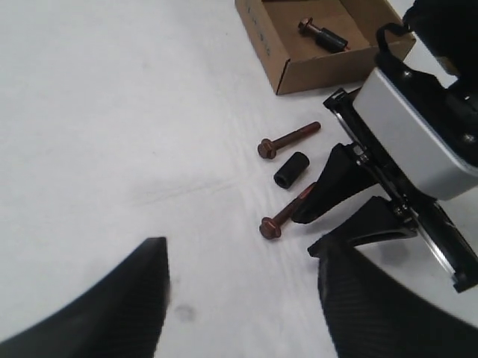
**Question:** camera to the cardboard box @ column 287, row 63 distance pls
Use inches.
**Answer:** 14.0in

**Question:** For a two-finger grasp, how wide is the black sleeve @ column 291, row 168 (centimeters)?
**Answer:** 1.7cm

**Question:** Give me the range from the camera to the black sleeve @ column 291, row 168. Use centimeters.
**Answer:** 32.9cm

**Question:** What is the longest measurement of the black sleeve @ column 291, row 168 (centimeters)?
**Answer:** 3.9cm

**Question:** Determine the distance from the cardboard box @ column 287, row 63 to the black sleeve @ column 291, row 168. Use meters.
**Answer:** 0.105m

